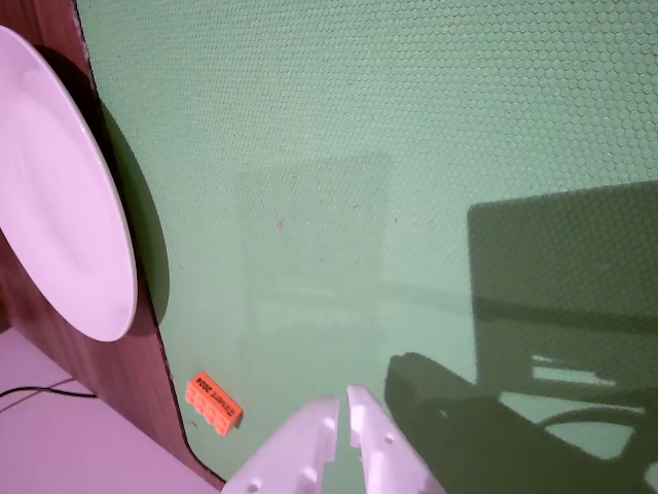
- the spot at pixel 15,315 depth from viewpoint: 57 cm
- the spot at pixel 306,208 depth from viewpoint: 13 cm
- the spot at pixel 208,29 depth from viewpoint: 13 cm
